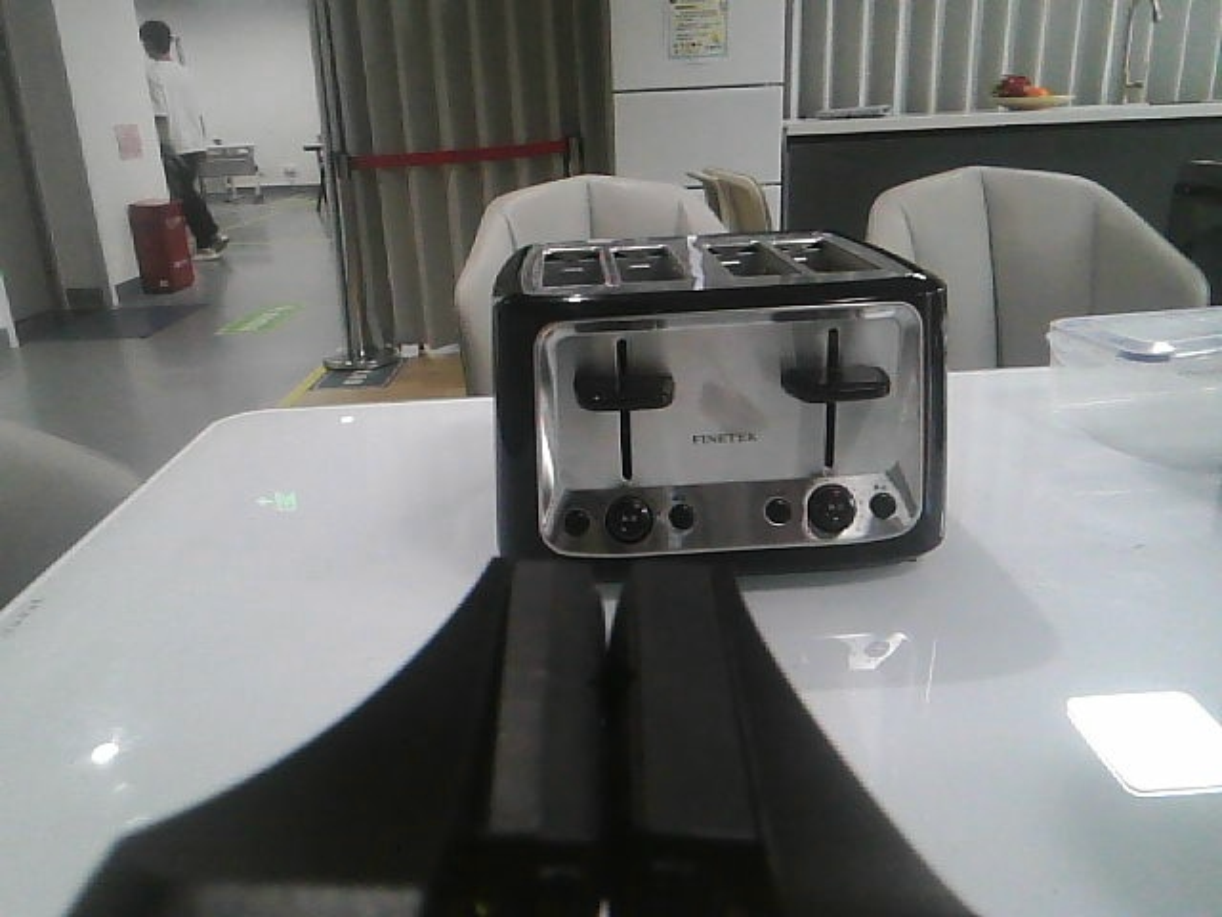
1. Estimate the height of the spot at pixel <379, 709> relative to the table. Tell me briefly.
It's 222 millimeters up.
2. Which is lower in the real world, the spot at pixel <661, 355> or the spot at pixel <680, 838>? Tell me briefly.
It's the spot at pixel <661, 355>.
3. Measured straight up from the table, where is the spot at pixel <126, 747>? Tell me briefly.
It's 0 millimeters up.
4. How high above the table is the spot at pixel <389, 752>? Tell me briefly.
Its height is 224 millimeters.
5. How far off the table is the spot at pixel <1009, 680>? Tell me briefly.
Its height is 0 millimeters.
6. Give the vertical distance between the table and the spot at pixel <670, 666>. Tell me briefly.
It's 219 millimeters up.
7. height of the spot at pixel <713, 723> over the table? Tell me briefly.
Its height is 219 millimeters.
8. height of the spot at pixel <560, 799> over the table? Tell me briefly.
It's 219 millimeters up.
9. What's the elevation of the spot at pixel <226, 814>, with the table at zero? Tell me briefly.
It's 227 millimeters up.
